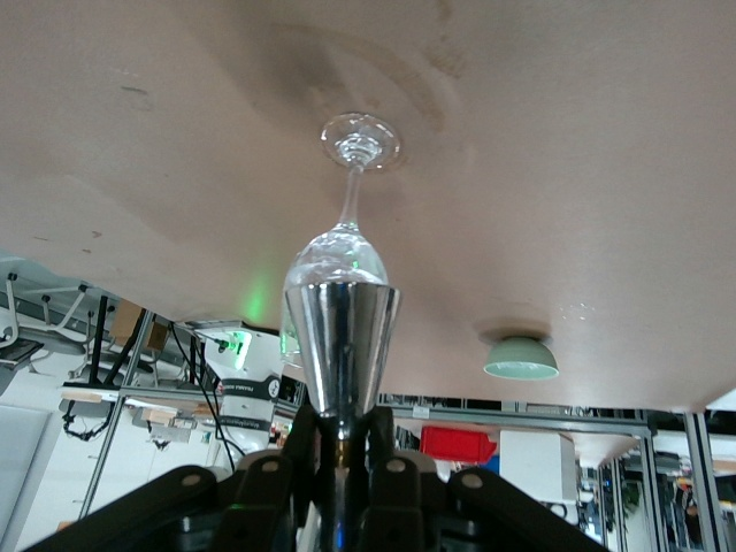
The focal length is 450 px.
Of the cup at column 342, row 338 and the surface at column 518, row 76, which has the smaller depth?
the cup at column 342, row 338
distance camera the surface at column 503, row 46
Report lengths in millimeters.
~286 mm
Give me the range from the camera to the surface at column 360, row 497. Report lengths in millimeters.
~135 mm
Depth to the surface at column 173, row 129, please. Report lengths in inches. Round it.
~16 in
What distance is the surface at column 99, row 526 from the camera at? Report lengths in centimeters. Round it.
~9 cm
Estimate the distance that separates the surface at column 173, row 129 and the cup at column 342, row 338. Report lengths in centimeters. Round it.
~34 cm
